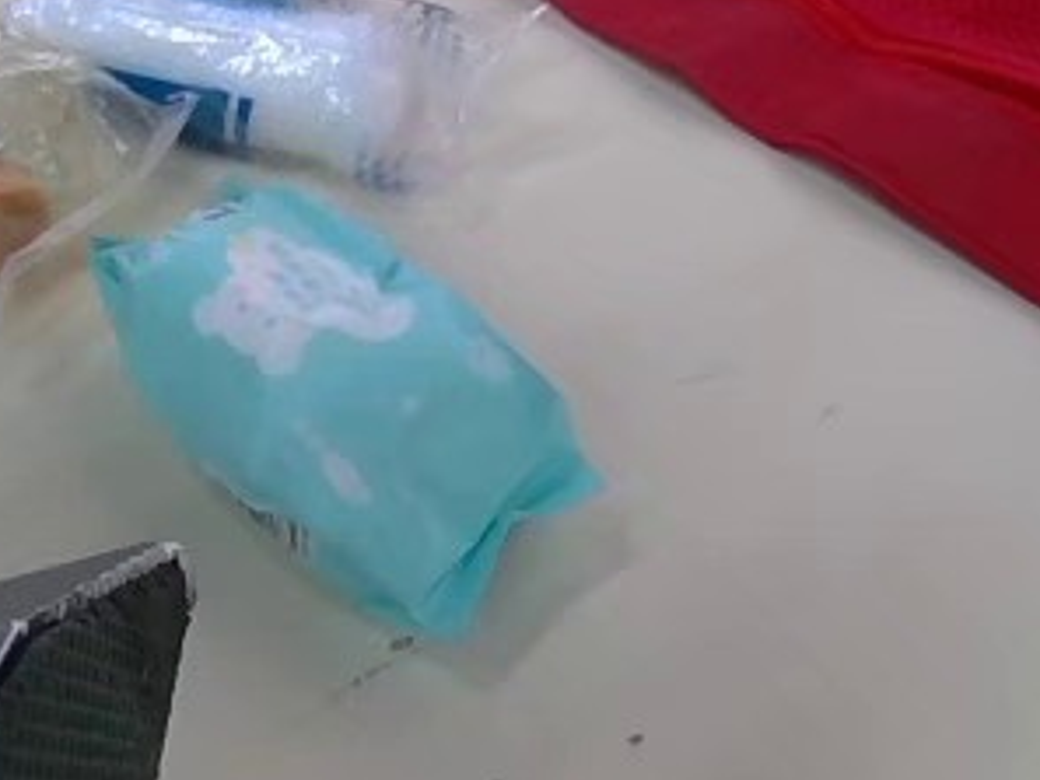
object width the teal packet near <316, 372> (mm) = 49
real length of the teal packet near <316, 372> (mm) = 75
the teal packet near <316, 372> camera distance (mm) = 208
